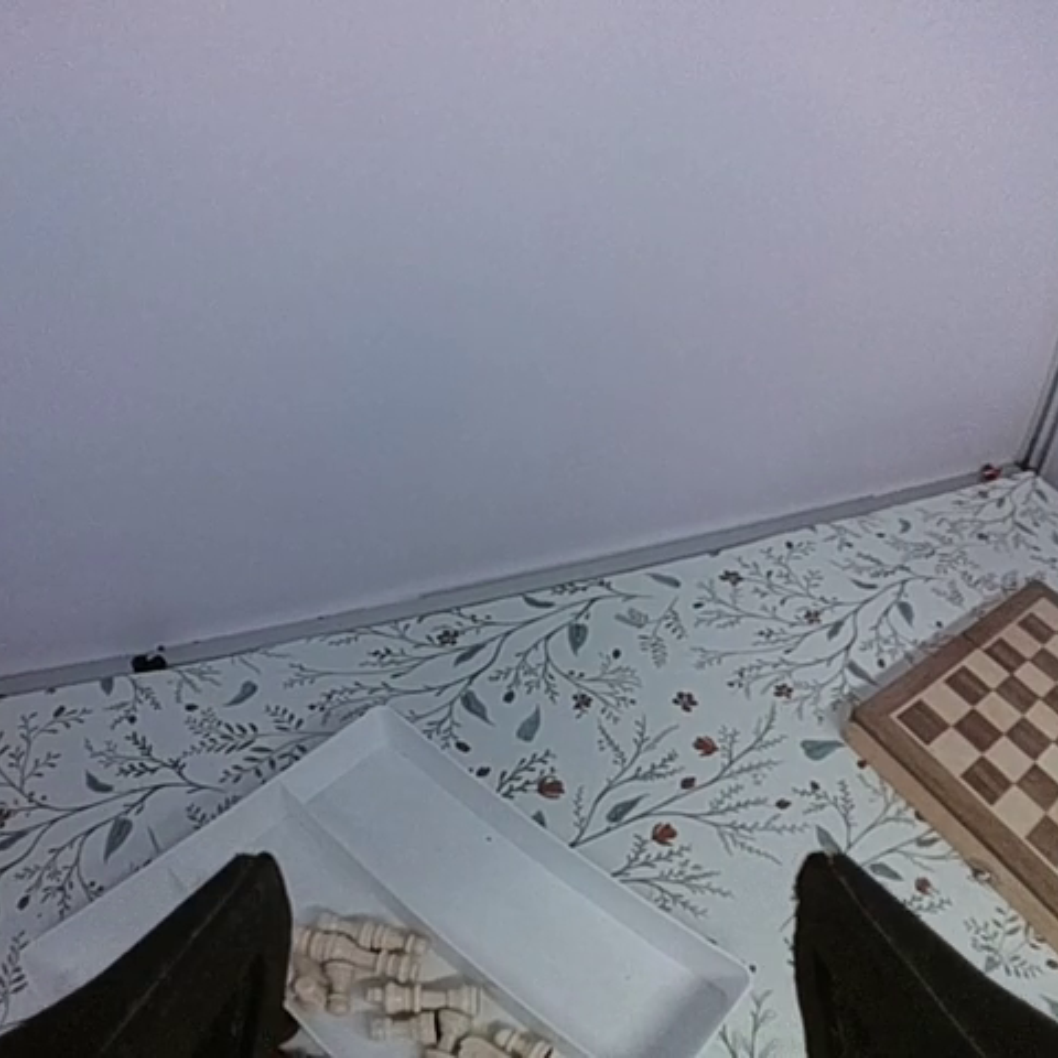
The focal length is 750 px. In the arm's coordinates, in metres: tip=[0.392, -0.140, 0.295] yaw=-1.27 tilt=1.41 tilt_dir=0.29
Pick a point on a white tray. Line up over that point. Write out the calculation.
White tray: pixel (375, 825)
Spot straight below the gripper: below the image
Gap right in the image ≈ -0.079 m
Gap up in the image ≈ 0.183 m
Image right, in the arm's axes = (cos(yaw), sin(yaw)) = (cos(-1.27), sin(-1.27)) = (0.296, -0.955)
Image up, in the arm's axes = (-sin(yaw), cos(yaw)) = (0.955, 0.296)
Move = gap right × image right + gap up × image up = -0.079 × (0.296, -0.955) + 0.183 × (0.955, 0.296) = (0.151, 0.130) m
Goal = tip + move = (0.392, -0.140) + (0.151, 0.130) = (0.543, -0.010) m
Distance to move = √(0.151² + 0.130²) = 0.199 m
Lined up to begin with (within 0.02 m)? 0.199 ≥ 0.02, so no
